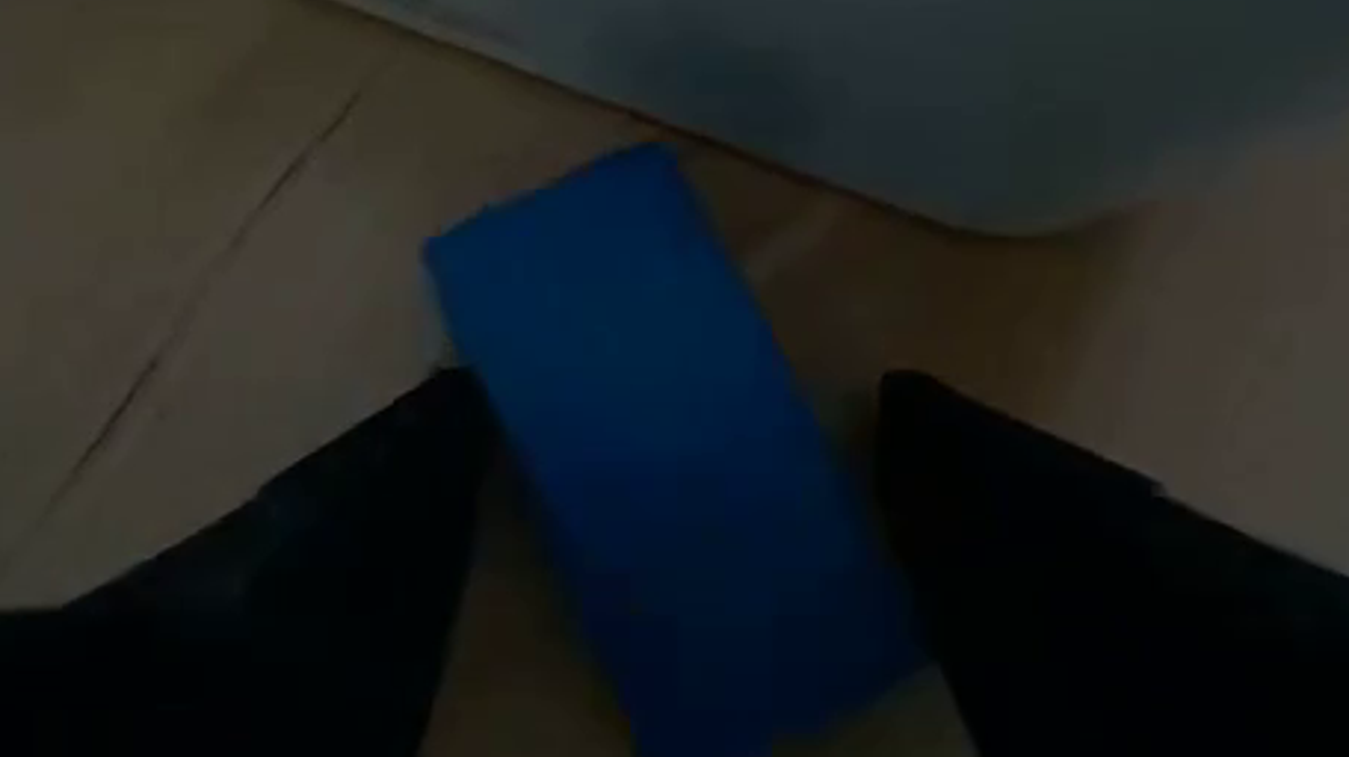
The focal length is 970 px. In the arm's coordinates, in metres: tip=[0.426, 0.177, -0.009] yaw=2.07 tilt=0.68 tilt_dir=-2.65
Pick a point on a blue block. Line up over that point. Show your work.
Blue block: at (667, 456)
Spot straight below the gripper: (684, 416)
Gap right in the image ≈ -0.003 m
Gap up in the image ≈ -0.006 m
Image right, in the arm's axes = (cos(yaw), sin(yaw)) = (cos(2.07), sin(2.07)) = (-0.479, 0.878)
Image up, in the arm's axes = (-sin(yaw), cos(yaw)) = (-0.878, -0.479)
Move = gap right × image right + gap up × image up = -0.003 × (-0.479, 0.878) + (-0.006) × (-0.878, -0.479) = (0.007, 0.000) m
Target = tip + move = (0.426, 0.177) + (0.007, 0.000) = (0.433, 0.177) m
Length of the move = √(0.007² + 0.000²) = 0.007 m
Lined up already (within 0.02 m)? 0.007 < 0.02, so yes
